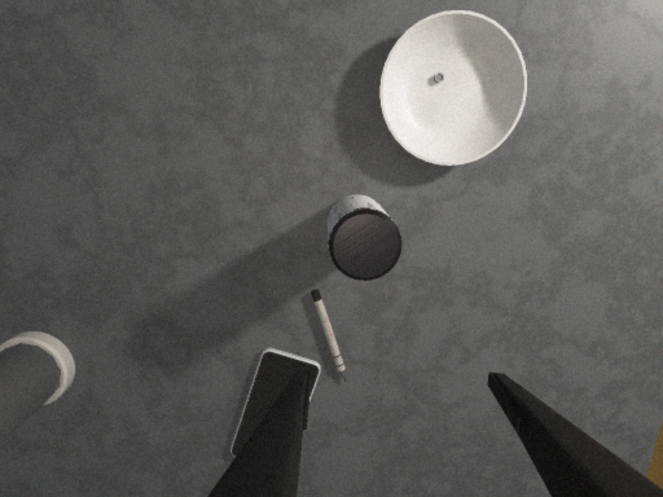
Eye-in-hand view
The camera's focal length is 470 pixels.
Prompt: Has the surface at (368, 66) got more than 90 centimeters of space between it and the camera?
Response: No.

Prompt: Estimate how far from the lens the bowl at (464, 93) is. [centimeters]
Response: Around 49.9 centimeters.

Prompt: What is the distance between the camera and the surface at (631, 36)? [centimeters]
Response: Around 49.2 centimeters.

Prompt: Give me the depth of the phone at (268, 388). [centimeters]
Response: Around 56.9 centimeters.

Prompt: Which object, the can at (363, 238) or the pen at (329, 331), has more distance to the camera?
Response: The pen.

